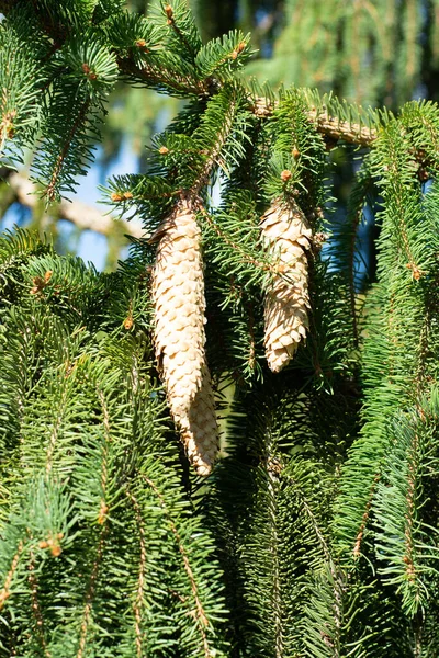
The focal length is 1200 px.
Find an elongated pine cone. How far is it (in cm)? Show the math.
Position in the image: (183, 336)
Opposite edges: (179, 204), (201, 474)
Apparent size = √((201 - 179)² + (474 - 204)²) = 271 px
Real size ≈ 14.0 cm
Depth = focal length × real size / apparent size = 1200 × 14.0 / 271 = 62.0 cm
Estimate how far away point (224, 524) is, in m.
0.67
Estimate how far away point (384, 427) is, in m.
0.64
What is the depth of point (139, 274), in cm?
64.9
